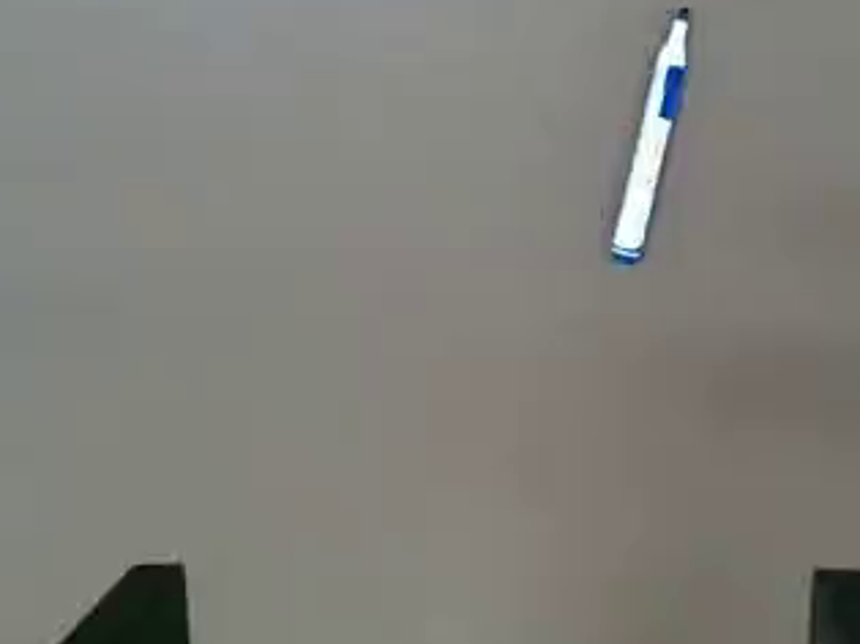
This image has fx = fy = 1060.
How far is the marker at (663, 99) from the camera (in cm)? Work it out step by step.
Real size ~ 13.8 cm
Edges: (623, 263), (686, 8)
Size in the image = sqrt((686 - 623)**2 + (263 - 8)**2) = 263 px
Depth = focal length * real size / size in the image = 1060 * 13.8 / 263 = 55.6 cm
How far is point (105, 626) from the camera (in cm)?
12.0
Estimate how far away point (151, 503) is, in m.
0.618
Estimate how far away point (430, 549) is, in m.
0.611
